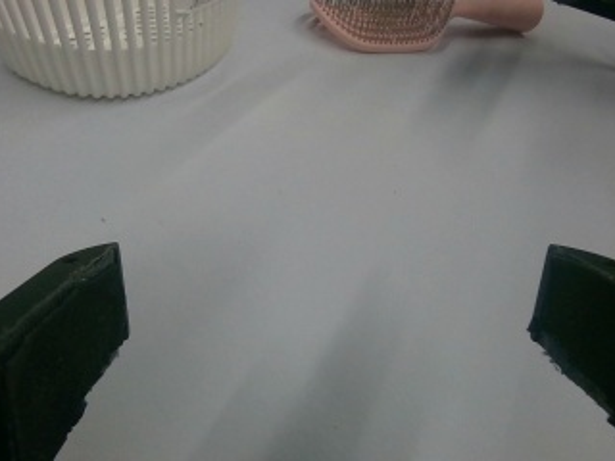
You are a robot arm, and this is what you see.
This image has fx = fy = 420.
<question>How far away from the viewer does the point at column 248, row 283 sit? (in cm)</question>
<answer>About 17.5 centimetres</answer>
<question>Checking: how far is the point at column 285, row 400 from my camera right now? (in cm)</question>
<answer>About 14.7 centimetres</answer>
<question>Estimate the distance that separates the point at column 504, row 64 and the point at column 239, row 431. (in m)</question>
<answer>About 0.352 metres</answer>
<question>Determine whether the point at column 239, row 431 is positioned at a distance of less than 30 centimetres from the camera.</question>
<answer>Yep</answer>
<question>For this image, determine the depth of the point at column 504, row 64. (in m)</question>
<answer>About 0.353 metres</answer>
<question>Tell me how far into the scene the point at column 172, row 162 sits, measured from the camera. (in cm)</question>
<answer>About 21.2 centimetres</answer>
